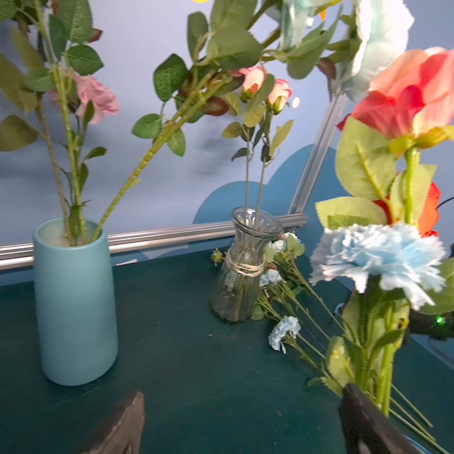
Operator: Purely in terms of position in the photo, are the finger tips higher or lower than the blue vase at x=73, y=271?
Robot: lower
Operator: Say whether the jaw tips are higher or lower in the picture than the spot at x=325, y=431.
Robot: higher
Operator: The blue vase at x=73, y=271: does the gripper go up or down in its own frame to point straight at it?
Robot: down
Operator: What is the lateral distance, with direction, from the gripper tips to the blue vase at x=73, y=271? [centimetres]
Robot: left by 18.2 centimetres
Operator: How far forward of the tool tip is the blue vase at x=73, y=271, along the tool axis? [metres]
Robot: 0.170 metres
